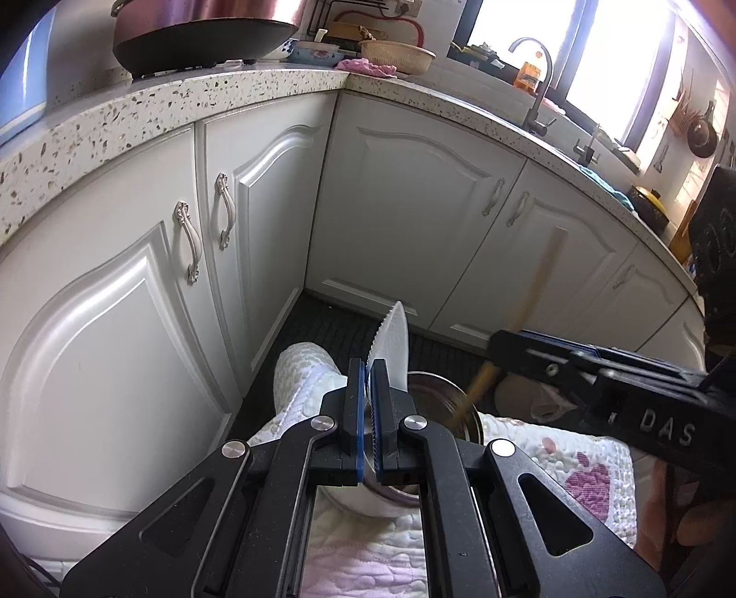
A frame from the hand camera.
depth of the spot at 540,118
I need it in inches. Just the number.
29.8
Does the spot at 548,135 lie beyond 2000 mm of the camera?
No.
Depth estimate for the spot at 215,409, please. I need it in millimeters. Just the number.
483
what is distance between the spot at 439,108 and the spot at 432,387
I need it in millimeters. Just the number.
561
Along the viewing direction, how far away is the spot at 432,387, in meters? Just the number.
0.170
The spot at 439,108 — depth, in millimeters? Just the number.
478
